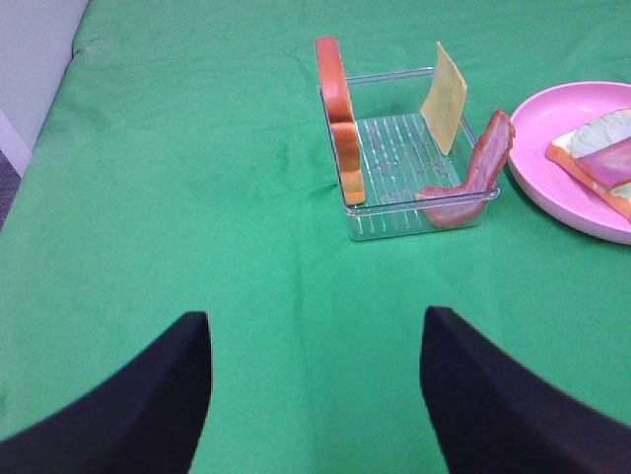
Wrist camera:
the depth at the surface at (x=355, y=181) (cm)? Reply in plain English. Approximately 44.7 cm.
What's the distance to the surface at (x=331, y=389) from the camera position (cm)? Reply in plain English. The camera is 35.8 cm from the surface at (x=331, y=389).
Tell me how far it is between the surface at (x=433, y=182) and the surface at (x=331, y=389). Answer in cm. Reply in plain English. Somewhere around 23.2 cm.
How far is it from the surface at (x=355, y=181) over to the surface at (x=404, y=460) (cm)? Reply in plain English. About 23.0 cm.
Which is more close to camera, the surface at (x=103, y=391) or the surface at (x=404, y=460)? Reply in plain English. Should be the surface at (x=103, y=391).
Is the surface at (x=156, y=455) or is the surface at (x=433, y=182) the farther one from the camera? Reply in plain English. The surface at (x=433, y=182) sits farther back.
What is the Euclidean distance between the surface at (x=103, y=391) and the surface at (x=156, y=455) (cm)? Reply in plain English. That's roughly 1.4 cm.
